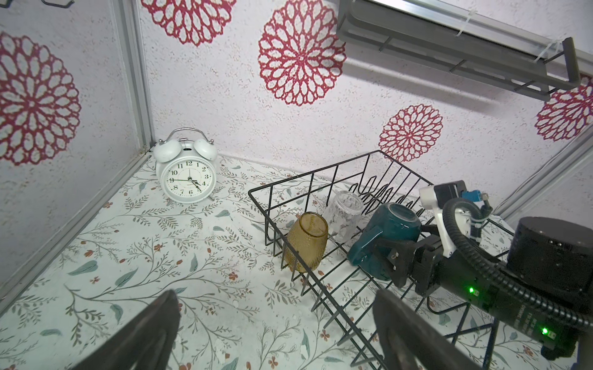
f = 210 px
In a straight line, how far is the dark teal mug at 384,233 from the fingertips?
Answer: 0.282 m.
Q: lateral offset of the amber tumbler at 306,241 from the end effector's fingertips.
Answer: Right by 0.038 m.
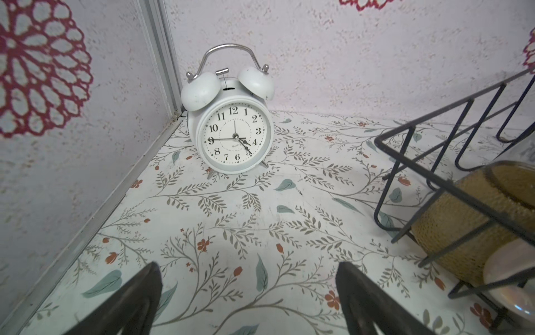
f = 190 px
In a straight line, how far is the white alarm clock at 234,136 from the fingertips?
Answer: 0.166 m.
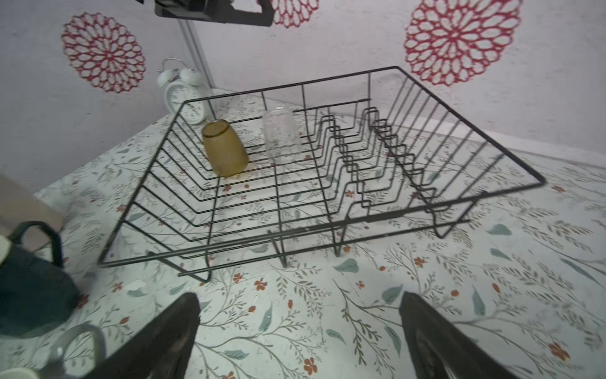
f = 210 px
In a straight line, how far is the amber tumbler at 224,148 from the fingertips?
Answer: 0.331 m.
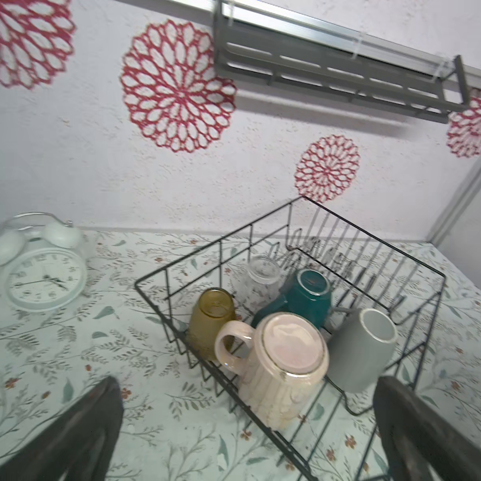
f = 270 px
In a straight line, how far is the pink mug at 282,367 from the fingertips?
Answer: 0.192 m.
